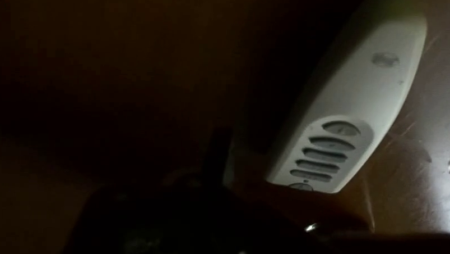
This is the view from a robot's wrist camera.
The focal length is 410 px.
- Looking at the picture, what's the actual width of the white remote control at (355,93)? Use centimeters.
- roughly 5.0 centimeters
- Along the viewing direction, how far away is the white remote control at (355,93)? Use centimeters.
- roughly 20.3 centimeters
